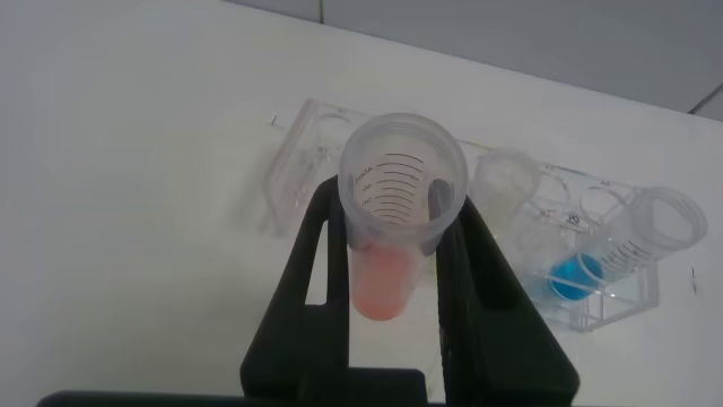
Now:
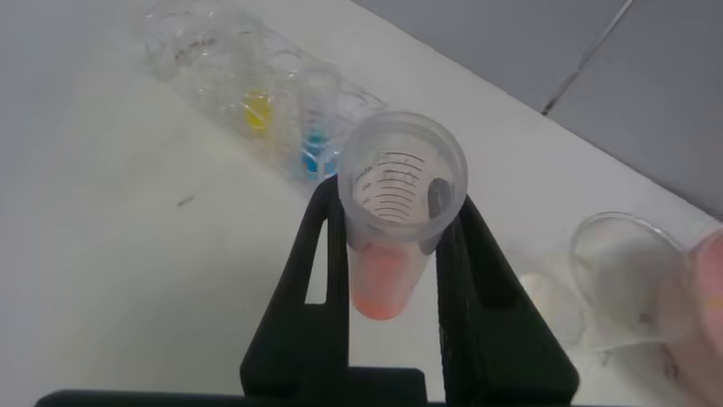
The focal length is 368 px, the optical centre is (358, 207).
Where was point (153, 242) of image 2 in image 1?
out of view
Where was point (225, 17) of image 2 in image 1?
[294, 113]
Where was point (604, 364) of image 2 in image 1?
out of view
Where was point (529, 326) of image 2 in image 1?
on the gripper
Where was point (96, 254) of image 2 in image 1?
out of view
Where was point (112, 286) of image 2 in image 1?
out of view
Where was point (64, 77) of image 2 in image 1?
[142, 276]
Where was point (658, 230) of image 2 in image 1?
out of view
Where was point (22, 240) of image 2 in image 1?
out of view
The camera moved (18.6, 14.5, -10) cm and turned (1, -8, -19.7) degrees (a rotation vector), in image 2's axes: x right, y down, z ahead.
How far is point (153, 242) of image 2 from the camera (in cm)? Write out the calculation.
Same point in image 1: out of view, so can't triangulate
Estimated depth ≈ 30.9 cm
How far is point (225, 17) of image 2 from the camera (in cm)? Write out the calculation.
Same point in image 1: (294, 113)
Lens distortion: small
Without the rotation = (294, 113) rotated by (-1, 8, 19.7) degrees = (379, 113)
Parallax in x = 379 − 225 = 154 px
Pixels from centre = 379 − 358 = 21 px
Depth = (focal length × move right − pixels from centre × move ahead) / parallax = (368 × 18.6 − 21 × (-10)) / 154 = (6844.8 − (-210)) / 154 = 7054.8 / 154 = 45.8 cm
